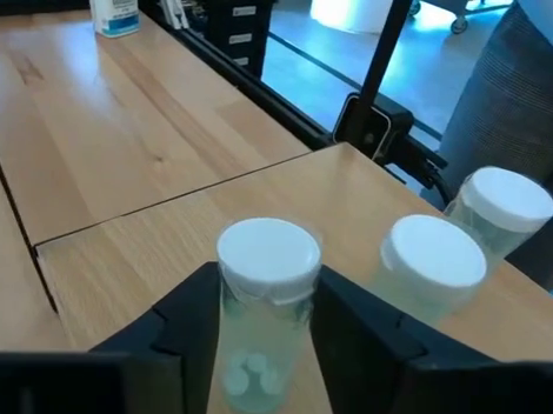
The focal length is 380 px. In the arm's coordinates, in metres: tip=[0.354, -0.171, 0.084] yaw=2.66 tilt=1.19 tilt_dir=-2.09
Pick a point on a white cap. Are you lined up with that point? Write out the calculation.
White cap: pixel (504, 195)
Spot straight below the gripper: (266, 281)
Error right in the picture ≈ 0.082 m
Error up in the picture ≈ 0.031 m
Picture right, in the arm's axes = (cos(yaw), sin(yaw)) = (cos(2.66), sin(2.66)) = (-0.886, 0.463)
Picture up, in the arm's axes = (-sin(yaw), cos(yaw)) = (-0.463, -0.886)
Move = error right · picture right + error up · picture up = 0.082 · (-0.886, 0.463) + 0.031 · (-0.463, -0.886) = (-0.087, 0.011) m
New position = tip + move = (0.354, -0.171) + (-0.087, 0.011) = (0.267, -0.160) m
Length of the move = √((-0.087)² + 0.011²) = 0.088 m
Lined up (within 0.02 m)? 0.088 ≥ 0.02, so no
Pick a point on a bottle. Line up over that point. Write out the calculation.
Bottle: pixel (433, 265)
Spot straight below the gripper: (266, 281)
Error right in the picture ≈ 0.044 m
Error up in the picture ≈ -0.002 m
Picture right, in the arm's axes = (cos(yaw), sin(yaw)) = (cos(2.66), sin(2.66)) = (-0.886, 0.463)
Picture up, in the arm's axes = (-sin(yaw), cos(yaw)) = (-0.463, -0.886)
Move = error right · picture right + error up · picture up = 0.044 · (-0.886, 0.463) + (-0.002) · (-0.463, -0.886) = (-0.038, 0.022) m
New position = tip + move = (0.354, -0.171) + (-0.038, 0.022) = (0.316, -0.149) m
Length of the move = √((-0.038)² + 0.022²) = 0.044 m
Lined up already (within 0.02 m)? 0.044 ≥ 0.02, so no
